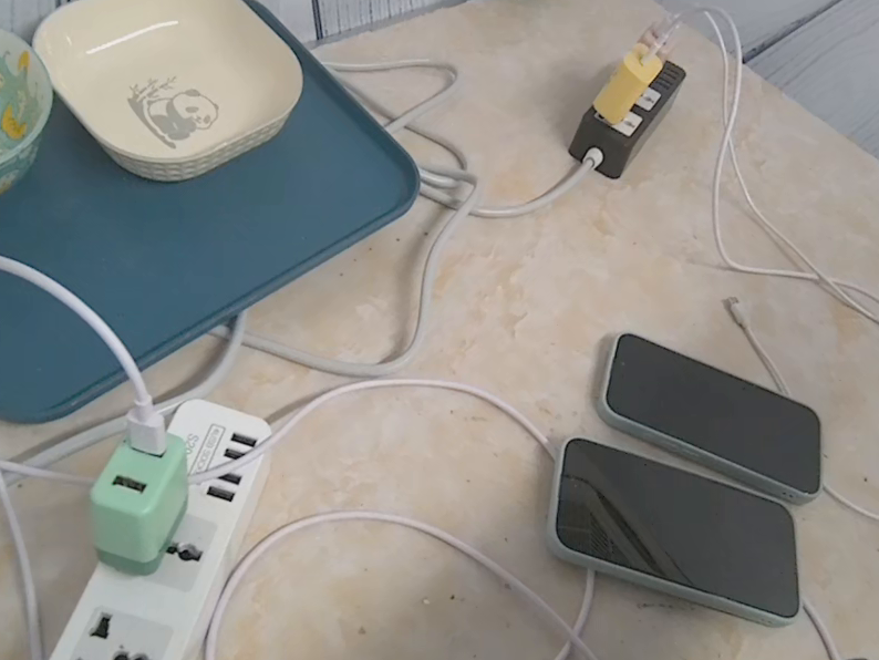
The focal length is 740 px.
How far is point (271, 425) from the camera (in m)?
0.403
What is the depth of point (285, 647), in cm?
34.2
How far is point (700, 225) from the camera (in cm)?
58.6
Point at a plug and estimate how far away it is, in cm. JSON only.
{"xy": [136, 499], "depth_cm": 28.7}
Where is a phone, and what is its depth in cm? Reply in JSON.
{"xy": [652, 523], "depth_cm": 41.2}
